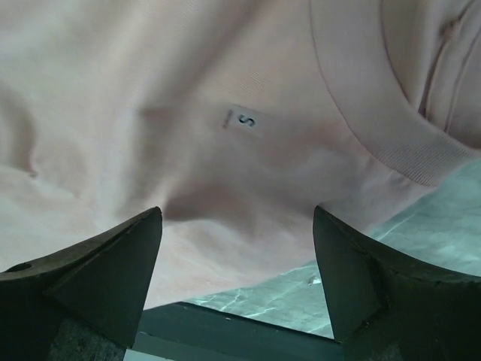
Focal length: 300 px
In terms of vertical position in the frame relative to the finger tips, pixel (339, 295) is further down.
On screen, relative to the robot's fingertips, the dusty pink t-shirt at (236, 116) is higher.
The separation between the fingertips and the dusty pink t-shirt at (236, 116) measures 5.0 centimetres.
